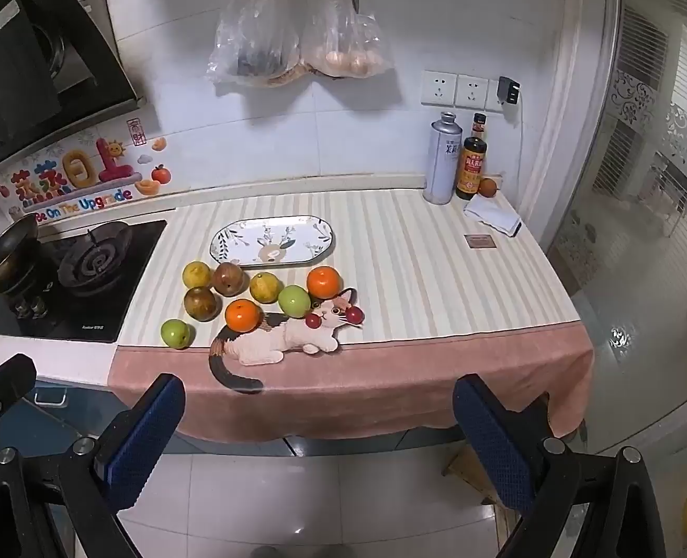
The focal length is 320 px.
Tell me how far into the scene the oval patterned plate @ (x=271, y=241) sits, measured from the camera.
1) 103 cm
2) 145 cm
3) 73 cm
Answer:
3)
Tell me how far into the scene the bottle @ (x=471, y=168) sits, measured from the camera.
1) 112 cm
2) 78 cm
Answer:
2)
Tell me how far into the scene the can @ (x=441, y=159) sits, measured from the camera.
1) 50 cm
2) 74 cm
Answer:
2)
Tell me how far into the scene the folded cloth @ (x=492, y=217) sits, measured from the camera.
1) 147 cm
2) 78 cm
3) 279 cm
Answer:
2)
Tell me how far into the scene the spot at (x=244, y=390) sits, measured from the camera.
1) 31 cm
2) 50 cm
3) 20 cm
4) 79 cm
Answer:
2)
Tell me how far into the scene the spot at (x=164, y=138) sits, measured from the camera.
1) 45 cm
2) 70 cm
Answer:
2)
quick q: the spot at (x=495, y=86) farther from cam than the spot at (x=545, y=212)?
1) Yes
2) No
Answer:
2)
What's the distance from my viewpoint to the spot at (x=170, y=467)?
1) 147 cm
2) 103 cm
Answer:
2)
